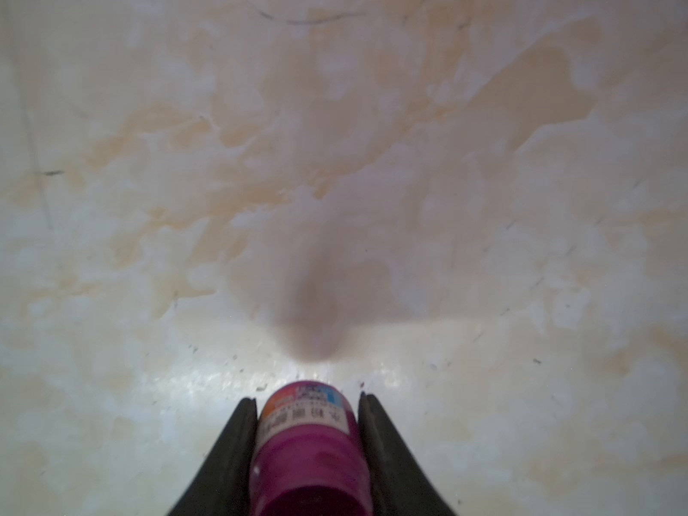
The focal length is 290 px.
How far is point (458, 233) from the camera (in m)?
0.112
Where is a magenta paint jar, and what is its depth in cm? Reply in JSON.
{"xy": [308, 471], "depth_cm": 6.9}
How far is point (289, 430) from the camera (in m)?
0.077
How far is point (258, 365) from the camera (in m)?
0.123
